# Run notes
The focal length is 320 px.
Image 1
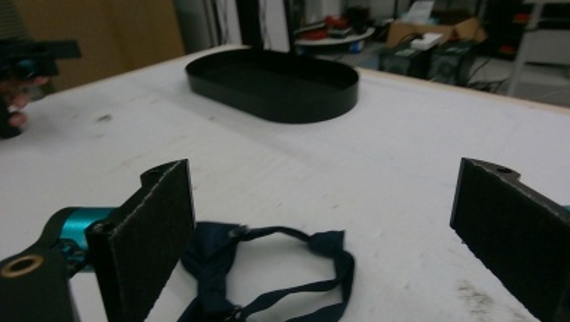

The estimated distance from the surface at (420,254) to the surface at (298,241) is 80mm.
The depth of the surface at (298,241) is 218mm.
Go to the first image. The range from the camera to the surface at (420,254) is 200mm.
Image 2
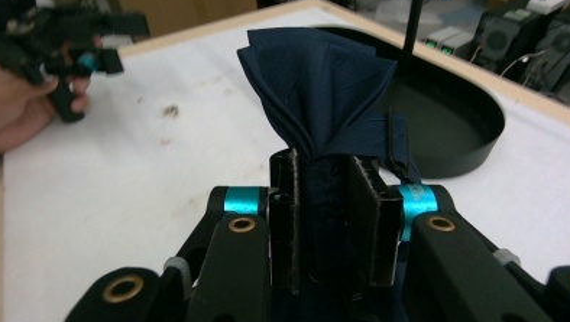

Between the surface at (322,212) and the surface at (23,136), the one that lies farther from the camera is the surface at (23,136).
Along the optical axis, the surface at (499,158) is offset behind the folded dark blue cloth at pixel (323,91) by 184mm.
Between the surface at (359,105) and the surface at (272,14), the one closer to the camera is the surface at (359,105).
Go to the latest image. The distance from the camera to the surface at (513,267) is 65mm.
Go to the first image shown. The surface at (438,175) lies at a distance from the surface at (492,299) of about 118mm.
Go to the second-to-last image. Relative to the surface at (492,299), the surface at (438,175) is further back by 97mm.
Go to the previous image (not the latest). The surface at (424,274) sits 188mm from the camera.
